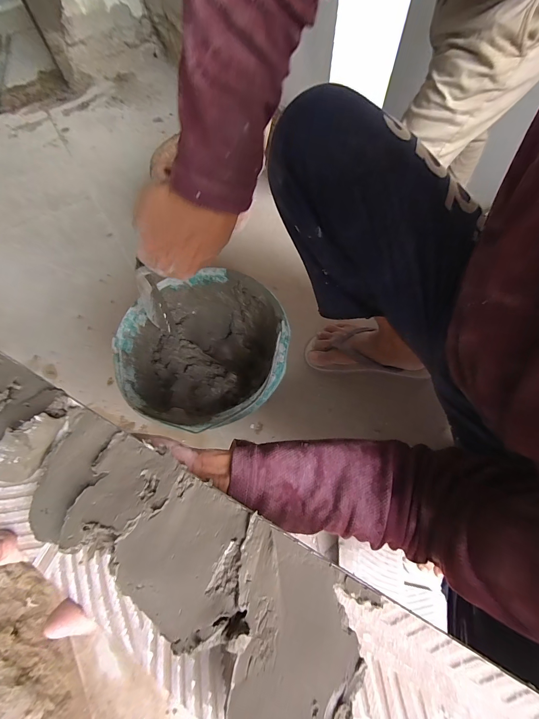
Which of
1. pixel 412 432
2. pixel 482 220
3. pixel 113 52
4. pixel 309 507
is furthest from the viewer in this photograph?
pixel 113 52

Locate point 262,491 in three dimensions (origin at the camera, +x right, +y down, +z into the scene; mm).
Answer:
(-6, 106, 243)

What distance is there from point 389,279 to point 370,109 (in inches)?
6.69

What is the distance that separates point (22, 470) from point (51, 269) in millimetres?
714

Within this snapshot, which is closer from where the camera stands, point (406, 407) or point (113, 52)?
point (406, 407)

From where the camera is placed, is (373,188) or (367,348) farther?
(367,348)

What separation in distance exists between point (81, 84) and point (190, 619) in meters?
1.49

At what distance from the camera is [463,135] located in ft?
2.48

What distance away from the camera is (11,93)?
1.04 metres

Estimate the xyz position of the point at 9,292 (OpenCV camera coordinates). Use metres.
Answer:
(-0.616, -0.159, 0.712)

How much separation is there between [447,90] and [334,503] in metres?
0.93

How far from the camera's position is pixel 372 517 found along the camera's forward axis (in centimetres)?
25.2

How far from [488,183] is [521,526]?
134.5 centimetres

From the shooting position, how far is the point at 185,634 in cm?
14.8

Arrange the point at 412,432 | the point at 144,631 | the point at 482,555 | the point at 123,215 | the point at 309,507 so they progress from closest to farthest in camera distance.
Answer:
the point at 144,631, the point at 482,555, the point at 309,507, the point at 412,432, the point at 123,215

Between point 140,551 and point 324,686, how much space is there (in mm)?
110

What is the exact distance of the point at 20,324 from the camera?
68.0 centimetres

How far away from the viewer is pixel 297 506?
250mm

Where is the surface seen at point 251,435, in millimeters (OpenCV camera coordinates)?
(-34, 146, 574)

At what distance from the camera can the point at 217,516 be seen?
179 mm

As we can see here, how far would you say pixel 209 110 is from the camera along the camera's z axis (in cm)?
20.6

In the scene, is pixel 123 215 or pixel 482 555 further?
pixel 123 215

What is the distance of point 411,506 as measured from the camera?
0.839ft
